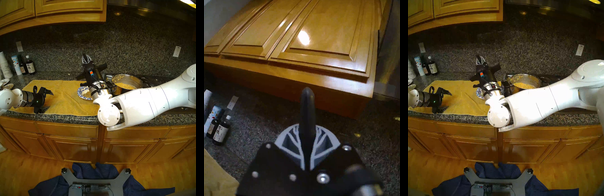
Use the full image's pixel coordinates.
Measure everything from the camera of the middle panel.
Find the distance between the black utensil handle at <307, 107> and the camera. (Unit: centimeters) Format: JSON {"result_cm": 10.4}
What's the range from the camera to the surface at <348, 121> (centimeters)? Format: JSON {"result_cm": 56.4}
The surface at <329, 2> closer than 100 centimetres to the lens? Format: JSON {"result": true}
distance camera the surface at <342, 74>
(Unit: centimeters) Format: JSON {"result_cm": 36.5}
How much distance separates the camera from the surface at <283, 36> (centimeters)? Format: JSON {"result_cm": 52.1}
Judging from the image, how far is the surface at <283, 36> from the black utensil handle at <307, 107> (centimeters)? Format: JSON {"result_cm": 53.0}
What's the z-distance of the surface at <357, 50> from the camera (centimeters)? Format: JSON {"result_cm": 37.3}
